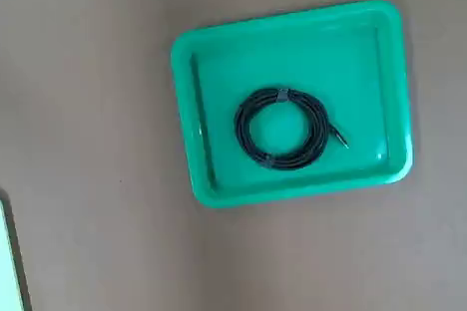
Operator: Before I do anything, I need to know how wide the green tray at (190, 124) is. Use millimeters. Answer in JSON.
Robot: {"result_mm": 339}
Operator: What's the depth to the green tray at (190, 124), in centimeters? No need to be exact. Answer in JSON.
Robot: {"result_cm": 58}
